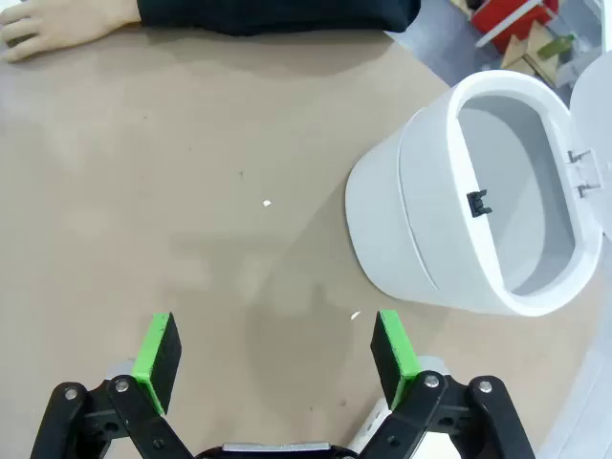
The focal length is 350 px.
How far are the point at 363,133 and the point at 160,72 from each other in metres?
0.177

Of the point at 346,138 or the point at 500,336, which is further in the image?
the point at 500,336

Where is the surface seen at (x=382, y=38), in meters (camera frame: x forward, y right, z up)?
(0.295, 0.073, 0.194)

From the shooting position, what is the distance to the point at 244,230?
0.817 feet

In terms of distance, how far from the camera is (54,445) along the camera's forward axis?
0.204 feet

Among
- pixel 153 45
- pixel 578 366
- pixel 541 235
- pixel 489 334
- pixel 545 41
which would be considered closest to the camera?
pixel 541 235

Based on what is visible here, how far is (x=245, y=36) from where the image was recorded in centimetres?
26.2

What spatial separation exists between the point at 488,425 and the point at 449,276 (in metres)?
0.099

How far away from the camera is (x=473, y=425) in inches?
3.53

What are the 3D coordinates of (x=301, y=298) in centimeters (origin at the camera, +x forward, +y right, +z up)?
(25.5, -0.4, -4.5)

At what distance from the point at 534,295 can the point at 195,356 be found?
22.3 centimetres

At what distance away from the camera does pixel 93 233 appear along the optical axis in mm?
222

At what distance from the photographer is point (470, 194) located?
0.480ft

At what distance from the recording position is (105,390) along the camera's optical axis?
9.2 cm

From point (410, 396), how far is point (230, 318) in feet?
0.563

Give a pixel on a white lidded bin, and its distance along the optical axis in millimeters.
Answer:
[422, 239], 179 millimeters

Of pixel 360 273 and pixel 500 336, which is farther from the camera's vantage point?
pixel 500 336

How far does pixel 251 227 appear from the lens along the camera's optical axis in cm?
25.1
